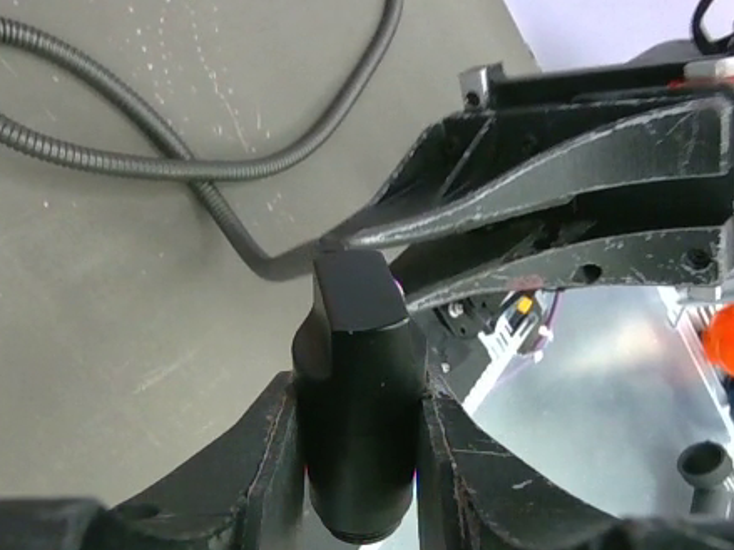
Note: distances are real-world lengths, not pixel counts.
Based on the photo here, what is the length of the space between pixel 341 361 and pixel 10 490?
0.30m

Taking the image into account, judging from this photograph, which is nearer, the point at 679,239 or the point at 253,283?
the point at 679,239

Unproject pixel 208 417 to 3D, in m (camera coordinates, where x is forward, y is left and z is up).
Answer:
(0.412, 0.102, -0.091)

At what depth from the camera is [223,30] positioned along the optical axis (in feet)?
1.57

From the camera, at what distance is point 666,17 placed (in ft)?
2.32

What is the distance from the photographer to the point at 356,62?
1.849 feet

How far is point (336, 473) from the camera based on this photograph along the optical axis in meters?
0.12

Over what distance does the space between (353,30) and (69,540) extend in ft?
1.89

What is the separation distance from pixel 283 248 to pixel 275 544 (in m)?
0.39

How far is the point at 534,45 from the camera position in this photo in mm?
785

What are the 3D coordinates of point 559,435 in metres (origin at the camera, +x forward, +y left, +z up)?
(0.643, -0.191, -0.160)

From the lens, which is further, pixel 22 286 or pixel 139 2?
pixel 139 2

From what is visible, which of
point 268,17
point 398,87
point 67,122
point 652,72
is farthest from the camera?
point 398,87

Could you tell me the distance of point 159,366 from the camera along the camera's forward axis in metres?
0.40

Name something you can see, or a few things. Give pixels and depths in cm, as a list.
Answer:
- black T-shaped pipe fitting [356,321]: 10.7 cm

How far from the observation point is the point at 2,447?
33.4cm

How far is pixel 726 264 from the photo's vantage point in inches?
7.96

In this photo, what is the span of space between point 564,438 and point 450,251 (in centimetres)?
49.8
